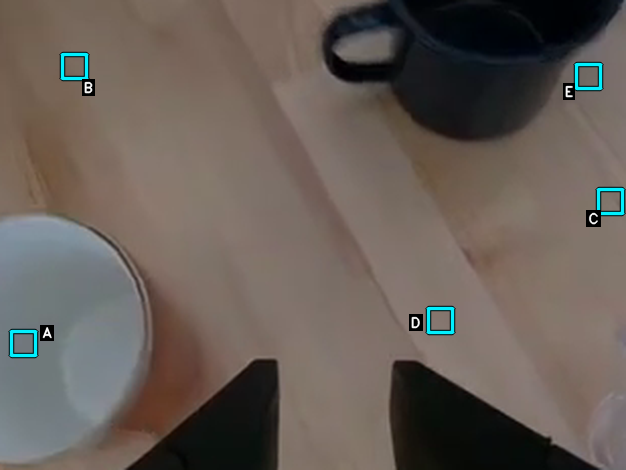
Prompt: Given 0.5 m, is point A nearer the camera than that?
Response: yep

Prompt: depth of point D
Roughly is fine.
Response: 0.33 m

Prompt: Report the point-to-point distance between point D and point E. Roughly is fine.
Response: 0.16 m

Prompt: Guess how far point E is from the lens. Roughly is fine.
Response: 0.37 m

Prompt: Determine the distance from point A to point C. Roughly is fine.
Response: 0.29 m

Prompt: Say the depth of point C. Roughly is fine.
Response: 0.34 m

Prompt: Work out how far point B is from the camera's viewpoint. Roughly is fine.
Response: 0.39 m

